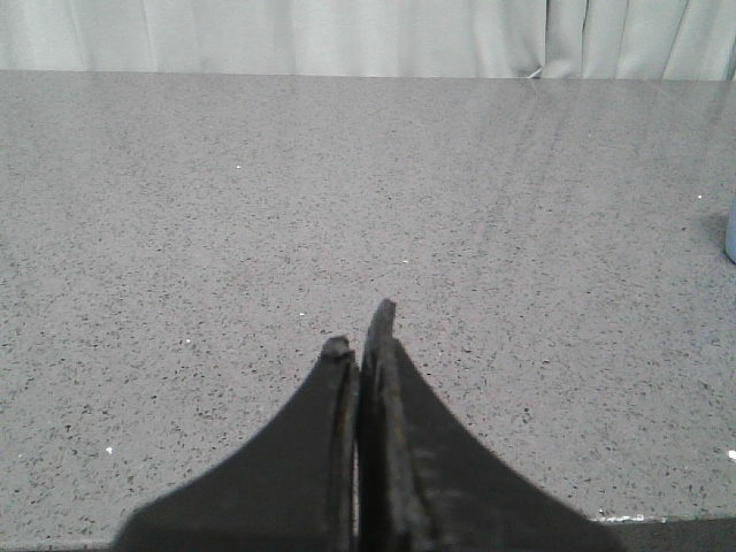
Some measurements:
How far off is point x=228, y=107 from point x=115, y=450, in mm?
My estimate is 474 mm.
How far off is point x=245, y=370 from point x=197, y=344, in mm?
My estimate is 39 mm.
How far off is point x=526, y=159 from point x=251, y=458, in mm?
My estimate is 548 mm.
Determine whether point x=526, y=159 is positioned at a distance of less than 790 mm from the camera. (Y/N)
Y
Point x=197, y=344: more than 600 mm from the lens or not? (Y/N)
N
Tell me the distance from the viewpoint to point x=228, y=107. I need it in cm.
The depth is 67.1 cm.
